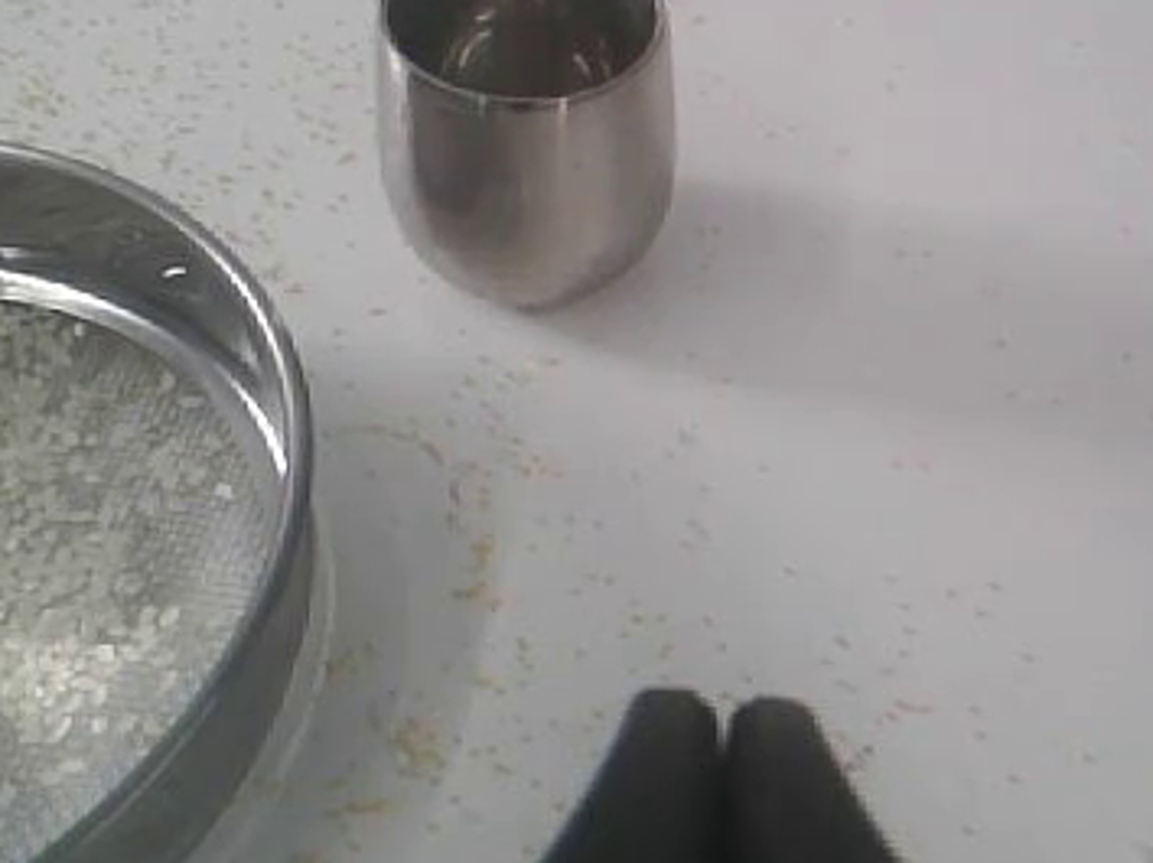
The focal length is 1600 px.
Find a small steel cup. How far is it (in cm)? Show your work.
Position in the image: (506, 213)
Edges: (382, 117), (672, 117)
Span in pixels = 672 - 382 = 290 px
Real span ~ 6.8 cm
Depth = focal length * real span / span in pixels = 1600 * 6.8 / 290 = 37.5 cm
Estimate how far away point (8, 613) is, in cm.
35.0
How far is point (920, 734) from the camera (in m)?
0.34
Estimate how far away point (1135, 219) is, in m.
0.45
